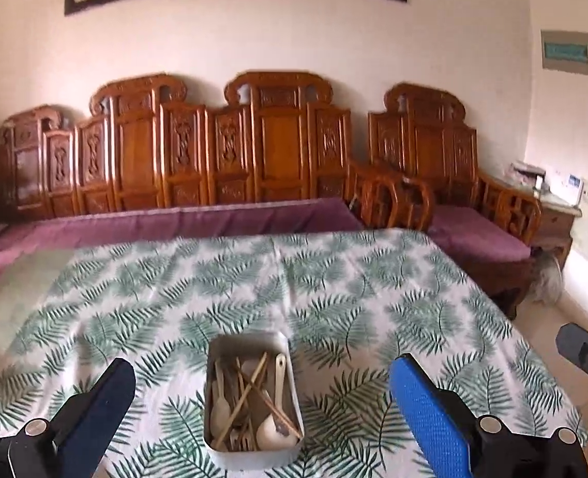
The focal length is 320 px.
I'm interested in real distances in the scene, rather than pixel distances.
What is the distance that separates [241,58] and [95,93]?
75.4 cm

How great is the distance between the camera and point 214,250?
0.835m

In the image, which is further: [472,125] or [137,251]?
[472,125]

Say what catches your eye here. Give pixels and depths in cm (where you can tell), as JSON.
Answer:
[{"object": "worktop", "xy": [367, 280], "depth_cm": 73.2}, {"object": "carved wooden bench", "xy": [181, 166], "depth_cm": 143.8}, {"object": "rectangular shallow metal tin", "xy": [212, 368]}]

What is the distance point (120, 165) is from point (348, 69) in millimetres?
1244

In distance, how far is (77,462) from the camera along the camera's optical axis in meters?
0.056

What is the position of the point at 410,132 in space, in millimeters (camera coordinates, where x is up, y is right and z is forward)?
(573, 626, 1551)

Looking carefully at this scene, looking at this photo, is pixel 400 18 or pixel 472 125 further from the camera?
pixel 472 125

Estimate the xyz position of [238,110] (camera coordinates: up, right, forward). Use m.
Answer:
(0.619, -0.252, 1.427)

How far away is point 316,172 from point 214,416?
4.303 feet

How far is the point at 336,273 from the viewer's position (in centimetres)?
75.7

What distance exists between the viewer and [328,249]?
866 mm

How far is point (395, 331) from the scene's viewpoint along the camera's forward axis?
573 mm

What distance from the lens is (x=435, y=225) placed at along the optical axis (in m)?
1.300

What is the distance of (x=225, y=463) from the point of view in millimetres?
305

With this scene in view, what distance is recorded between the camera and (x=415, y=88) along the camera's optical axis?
1.492 metres

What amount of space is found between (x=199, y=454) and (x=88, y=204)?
1.491 m
